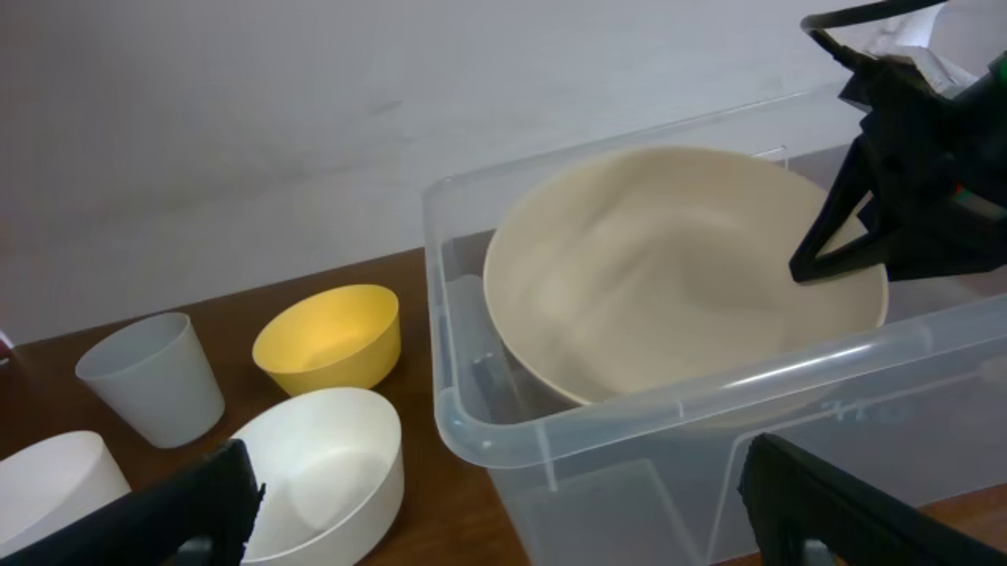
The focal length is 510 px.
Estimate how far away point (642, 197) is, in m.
0.313
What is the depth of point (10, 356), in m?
0.622
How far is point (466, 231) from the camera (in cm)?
37.9
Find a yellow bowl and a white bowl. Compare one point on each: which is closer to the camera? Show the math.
Yellow bowl: at (331, 343), depth ~ 44.6 cm
White bowl: at (323, 442), depth ~ 33.9 cm
Comparison: 33.9 < 44.6
Answer: white bowl
